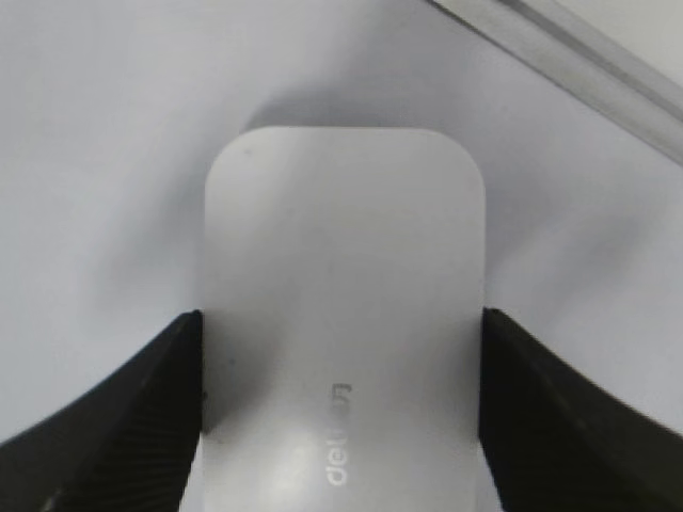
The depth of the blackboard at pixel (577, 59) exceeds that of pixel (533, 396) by 75 mm.
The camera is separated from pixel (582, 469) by 72 mm.
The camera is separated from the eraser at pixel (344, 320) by 113 mm.
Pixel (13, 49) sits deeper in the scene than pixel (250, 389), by 27 mm.
